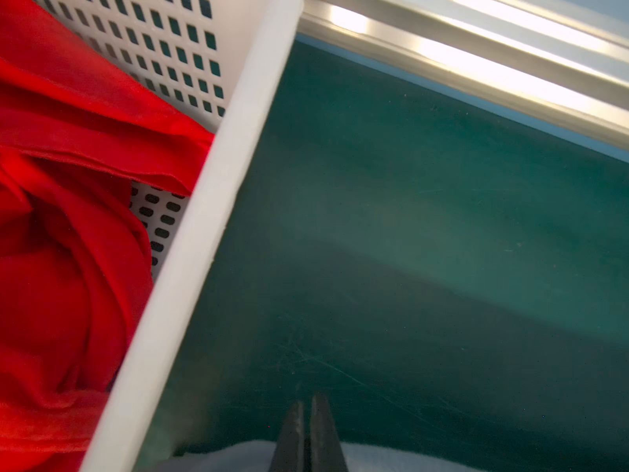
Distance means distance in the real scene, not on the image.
how far away is point 23,285 from point 201,56 135 mm
farther from camera: point 289,401 or point 23,285? point 289,401
what depth is point 107,128 at 145 mm
how far apart point 107,128 and point 411,382 239 mm
Which sits closer to the camera, point 2,115 or point 411,382, in this frame? point 2,115
What is the distance between the camera and point 59,259? 126 mm
What's the 3D distance point 59,259 to point 289,401? 151 mm
How far is point 201,56 from where the picture was taken? 151 mm
